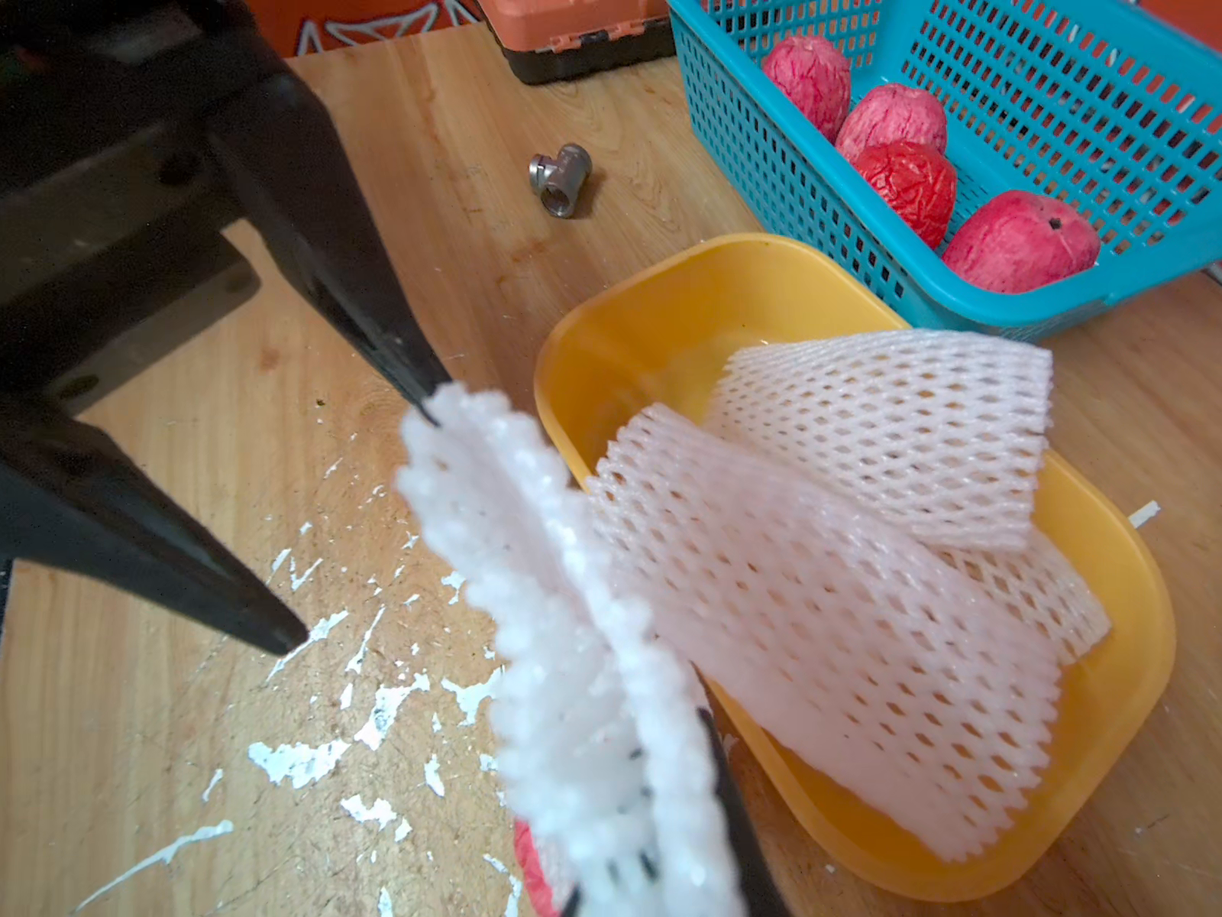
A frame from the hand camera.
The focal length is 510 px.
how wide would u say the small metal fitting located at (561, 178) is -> 37 millimeters
